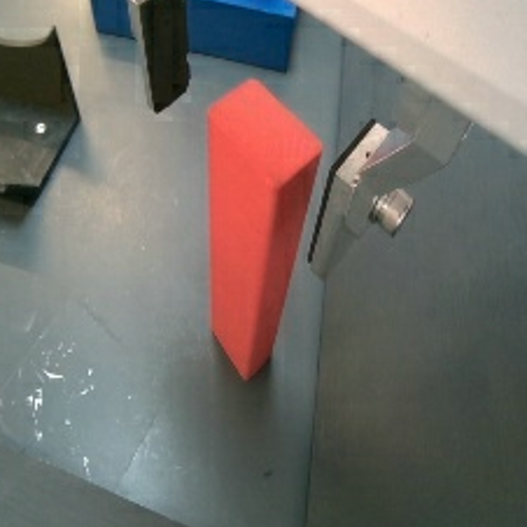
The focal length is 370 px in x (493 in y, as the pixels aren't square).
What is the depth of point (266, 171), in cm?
12.9
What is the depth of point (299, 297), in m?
0.277
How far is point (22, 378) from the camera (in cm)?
24.5
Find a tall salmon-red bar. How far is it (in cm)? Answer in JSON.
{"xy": [264, 162], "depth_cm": 13.0}
